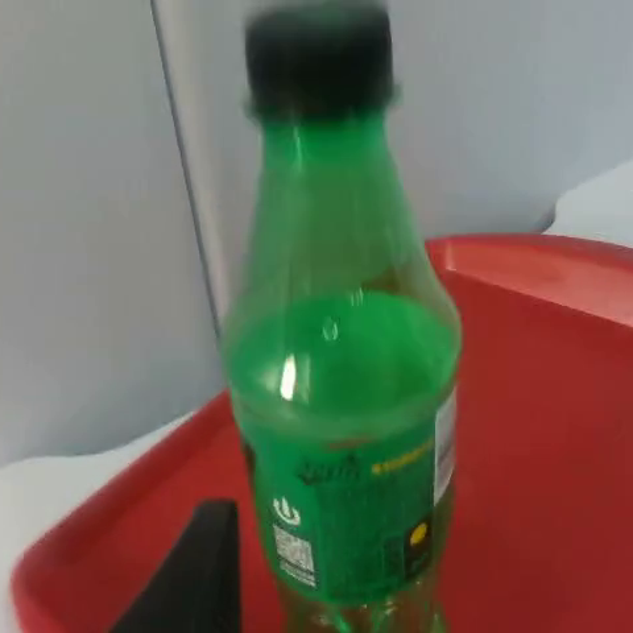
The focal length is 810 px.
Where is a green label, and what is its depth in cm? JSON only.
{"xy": [344, 508], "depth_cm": 20.8}
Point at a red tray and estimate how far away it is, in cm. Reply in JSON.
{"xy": [562, 547], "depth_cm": 34.8}
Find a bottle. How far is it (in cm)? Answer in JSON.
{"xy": [342, 336], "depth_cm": 18.6}
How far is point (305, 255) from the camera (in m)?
0.182
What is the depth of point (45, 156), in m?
0.361
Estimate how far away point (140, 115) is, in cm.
37.7
